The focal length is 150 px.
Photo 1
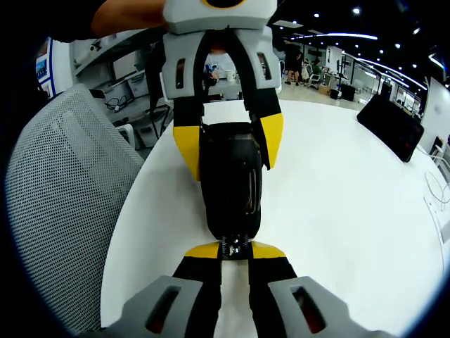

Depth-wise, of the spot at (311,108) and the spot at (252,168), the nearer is the spot at (252,168).
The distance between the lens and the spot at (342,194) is 153 millimetres.
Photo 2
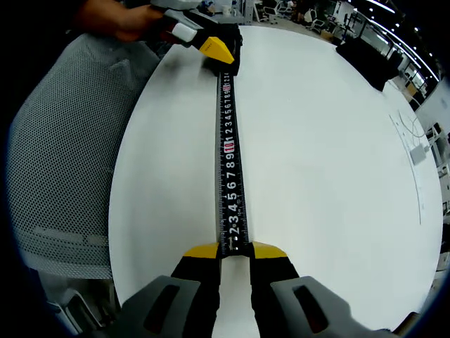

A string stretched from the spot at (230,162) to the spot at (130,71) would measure 286 millimetres.
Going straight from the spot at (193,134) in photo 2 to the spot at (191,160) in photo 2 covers 33 millimetres.
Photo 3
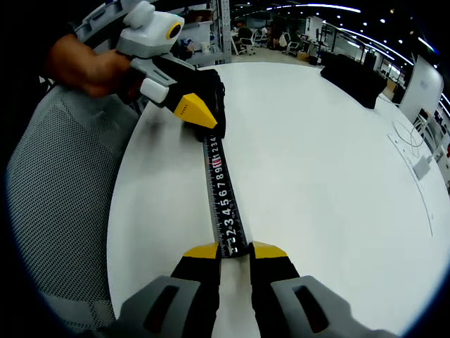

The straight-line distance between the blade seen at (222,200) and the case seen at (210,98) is 118 millimetres.
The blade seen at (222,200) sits 137 millimetres from the camera.
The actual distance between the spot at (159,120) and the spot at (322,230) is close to 301 millimetres.
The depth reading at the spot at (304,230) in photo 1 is 129 millimetres.
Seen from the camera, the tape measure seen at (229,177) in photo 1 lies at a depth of 96 millimetres.
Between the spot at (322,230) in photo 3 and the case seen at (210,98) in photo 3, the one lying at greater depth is the case seen at (210,98) in photo 3.
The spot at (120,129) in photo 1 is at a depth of 827 millimetres.
